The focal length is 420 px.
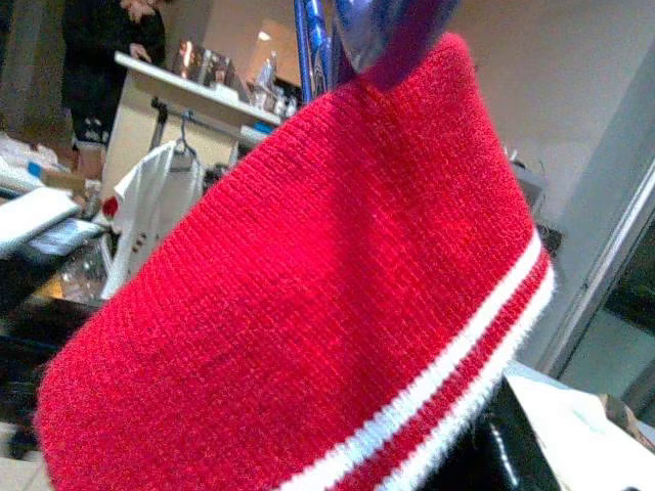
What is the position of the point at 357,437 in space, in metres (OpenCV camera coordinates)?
(0.004, 0.027, 0.055)

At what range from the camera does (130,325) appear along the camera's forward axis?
0.06m

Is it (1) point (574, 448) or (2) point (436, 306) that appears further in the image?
(1) point (574, 448)

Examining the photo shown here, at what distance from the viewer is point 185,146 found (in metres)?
1.02

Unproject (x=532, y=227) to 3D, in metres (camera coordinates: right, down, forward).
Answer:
(0.037, -0.002, 0.074)

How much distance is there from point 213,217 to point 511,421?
0.06 meters

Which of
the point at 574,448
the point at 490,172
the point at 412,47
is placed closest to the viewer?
the point at 412,47

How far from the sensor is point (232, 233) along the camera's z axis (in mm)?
60

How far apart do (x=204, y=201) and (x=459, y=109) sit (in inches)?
1.65

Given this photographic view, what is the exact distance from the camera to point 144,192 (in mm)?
978

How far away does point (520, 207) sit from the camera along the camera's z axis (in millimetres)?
73

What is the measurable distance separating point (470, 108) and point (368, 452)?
0.05 m

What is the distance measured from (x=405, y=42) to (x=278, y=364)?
0.140ft

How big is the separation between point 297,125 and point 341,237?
18 millimetres

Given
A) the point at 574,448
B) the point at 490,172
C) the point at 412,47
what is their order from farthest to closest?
the point at 574,448
the point at 490,172
the point at 412,47

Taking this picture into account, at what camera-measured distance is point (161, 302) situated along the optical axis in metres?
0.06

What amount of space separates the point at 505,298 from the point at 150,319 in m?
0.05

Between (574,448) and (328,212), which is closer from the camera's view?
(328,212)

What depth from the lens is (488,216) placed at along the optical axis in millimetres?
63

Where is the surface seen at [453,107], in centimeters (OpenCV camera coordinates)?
(1.9, -2.0, 6.2)

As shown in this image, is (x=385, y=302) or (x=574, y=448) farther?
(x=574, y=448)

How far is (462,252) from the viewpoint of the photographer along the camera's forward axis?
0.06 meters

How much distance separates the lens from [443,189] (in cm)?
6.1
